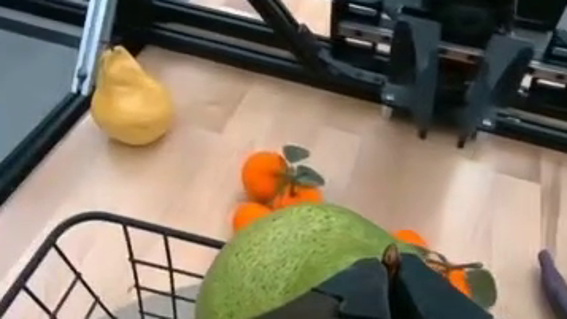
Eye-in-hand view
depth reading for point (43, 153):
52.5 cm
farther of point (229, 208) and point (240, 15):
Point (240, 15)
point (56, 67) rearward offset from point (551, 157):
148.7 cm
point-to-point distance point (240, 15)–point (229, 208):
30.9 cm
viewer distance to point (324, 42):
63.4 cm
point (73, 113) observed depth:
56.0 cm
direct distance point (73, 113)–point (56, 67):
161.6 cm
point (43, 153) / point (324, 42) distance:
33.4 cm
